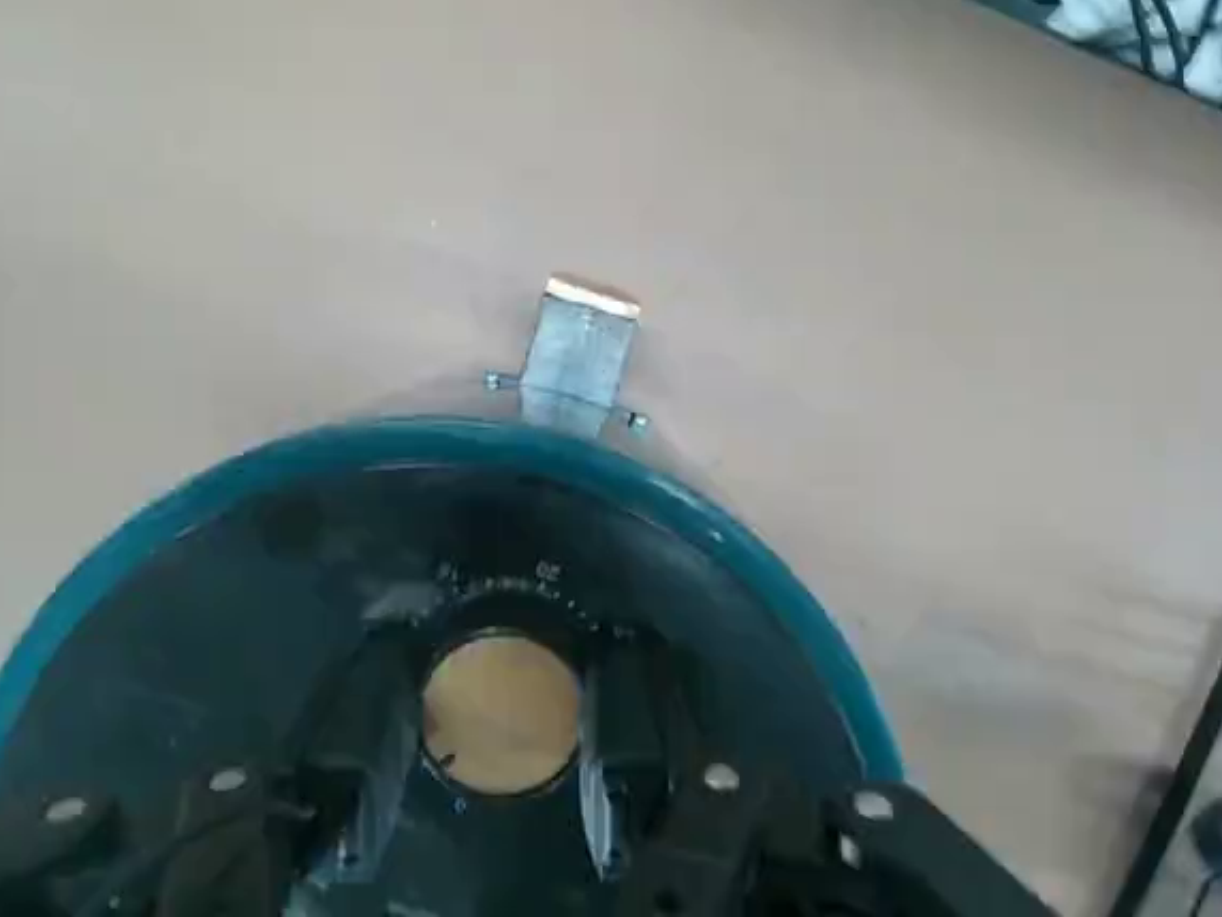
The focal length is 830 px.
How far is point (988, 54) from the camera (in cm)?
41.8
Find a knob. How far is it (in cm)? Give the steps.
Location: (498, 708)
Edge pixels: (500, 635), (500, 794)
Span in the image = 794 − 635 = 159 px
True span ≈ 3.0 cm
Depth = focal length × true span ÷ span in the image = 830 × 3.0 ÷ 159 = 15.7 cm
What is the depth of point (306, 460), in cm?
17.2
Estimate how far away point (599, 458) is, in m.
0.175
